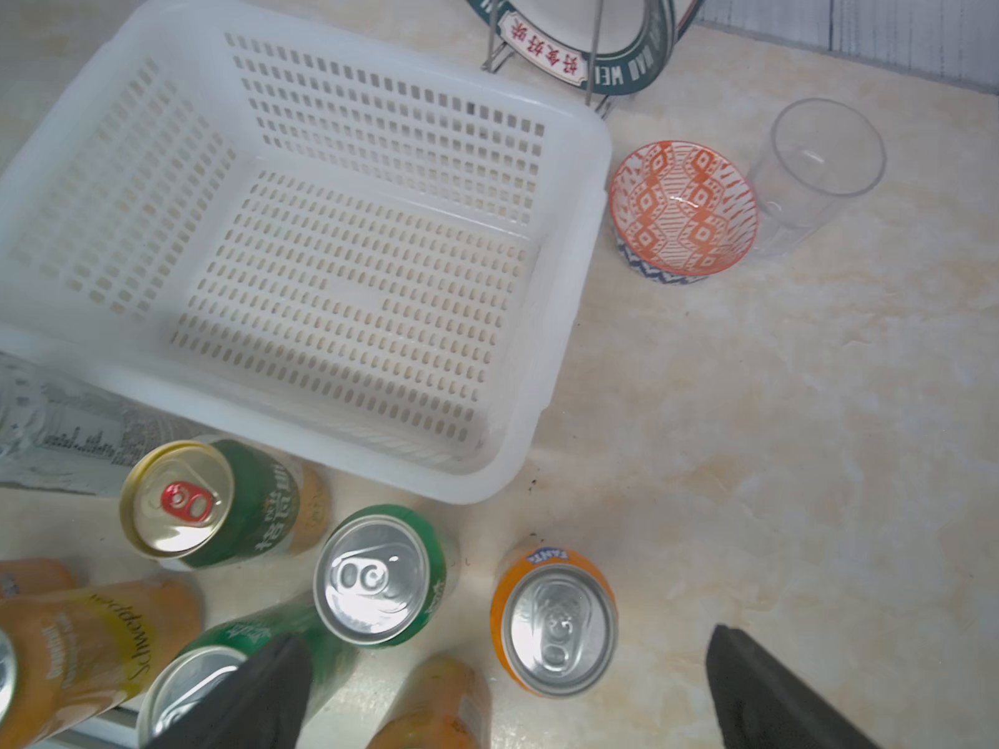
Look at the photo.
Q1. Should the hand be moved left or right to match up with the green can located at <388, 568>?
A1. left

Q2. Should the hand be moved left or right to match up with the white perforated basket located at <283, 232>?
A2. left

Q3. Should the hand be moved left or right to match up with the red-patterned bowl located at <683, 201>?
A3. right

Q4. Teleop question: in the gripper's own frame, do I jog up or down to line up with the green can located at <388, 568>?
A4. down

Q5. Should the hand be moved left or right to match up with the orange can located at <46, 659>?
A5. left

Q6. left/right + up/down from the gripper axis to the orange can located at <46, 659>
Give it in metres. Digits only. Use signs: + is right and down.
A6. [-0.215, 0.100]

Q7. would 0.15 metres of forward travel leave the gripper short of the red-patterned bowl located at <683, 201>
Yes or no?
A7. Yes

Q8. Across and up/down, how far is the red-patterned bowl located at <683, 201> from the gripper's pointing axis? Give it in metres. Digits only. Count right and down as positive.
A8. [0.149, -0.064]

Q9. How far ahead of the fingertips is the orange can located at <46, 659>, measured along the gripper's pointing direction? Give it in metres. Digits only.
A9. 0.057

